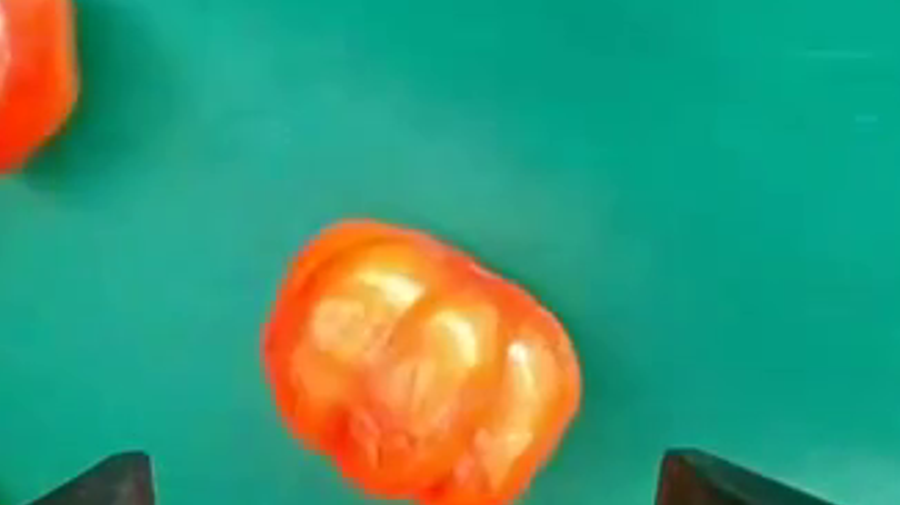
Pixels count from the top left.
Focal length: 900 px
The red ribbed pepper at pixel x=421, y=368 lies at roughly 20.4 cm from the camera.
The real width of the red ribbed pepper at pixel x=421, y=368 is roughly 7.7 cm.
